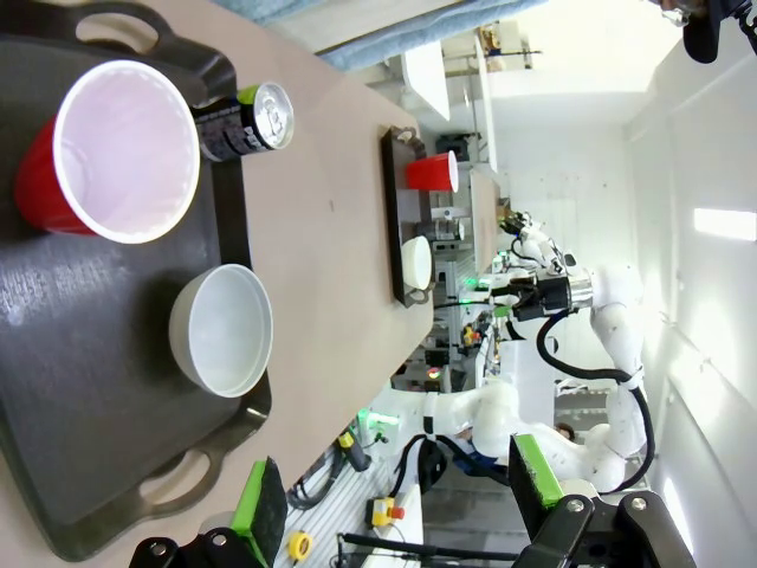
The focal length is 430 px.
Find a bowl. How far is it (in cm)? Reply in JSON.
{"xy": [221, 316], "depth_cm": 38.3}
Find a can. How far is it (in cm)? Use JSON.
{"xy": [253, 121], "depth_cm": 32.6}
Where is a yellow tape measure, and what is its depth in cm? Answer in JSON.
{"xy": [301, 543], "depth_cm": 77.1}
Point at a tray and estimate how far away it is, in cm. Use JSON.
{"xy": [101, 413], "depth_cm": 28.3}
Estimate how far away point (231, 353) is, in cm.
38.4
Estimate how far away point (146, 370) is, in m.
0.33
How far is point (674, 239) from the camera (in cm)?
331.5
